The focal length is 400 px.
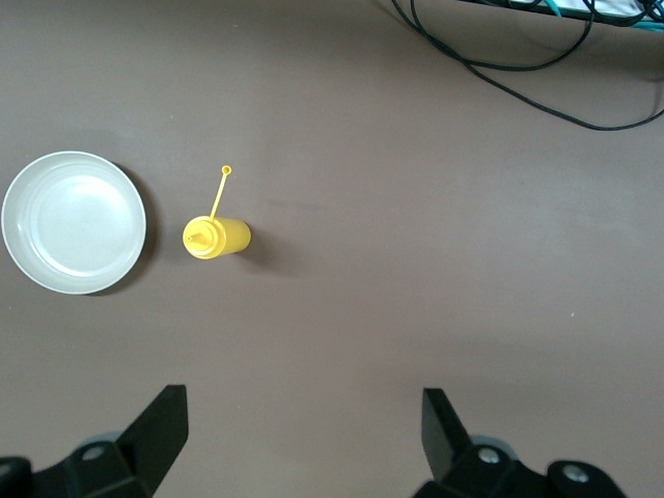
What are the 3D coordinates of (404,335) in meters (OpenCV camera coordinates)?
(0.101, 0.124, 0.586)

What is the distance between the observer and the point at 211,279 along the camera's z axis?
580 mm

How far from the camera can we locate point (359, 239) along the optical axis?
1.899 ft

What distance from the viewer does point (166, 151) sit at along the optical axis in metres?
0.57

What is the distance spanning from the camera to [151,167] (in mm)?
572

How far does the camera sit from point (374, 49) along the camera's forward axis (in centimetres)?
56.7

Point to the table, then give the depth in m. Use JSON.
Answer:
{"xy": [302, 425], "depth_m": 0.592}

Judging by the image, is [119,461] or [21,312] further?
[21,312]

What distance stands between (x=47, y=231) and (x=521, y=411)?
29.04 inches

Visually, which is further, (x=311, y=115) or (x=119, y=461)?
(x=311, y=115)

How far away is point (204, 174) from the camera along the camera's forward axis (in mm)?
572

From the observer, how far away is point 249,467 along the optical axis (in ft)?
1.95

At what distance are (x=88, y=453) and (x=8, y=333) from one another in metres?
0.64

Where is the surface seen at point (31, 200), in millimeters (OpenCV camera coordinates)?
(-427, -70, 560)

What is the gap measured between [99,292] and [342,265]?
0.36m

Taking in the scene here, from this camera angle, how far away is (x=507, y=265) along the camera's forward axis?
583 millimetres

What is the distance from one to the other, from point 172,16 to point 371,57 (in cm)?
28.7

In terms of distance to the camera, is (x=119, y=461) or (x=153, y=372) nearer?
(x=119, y=461)
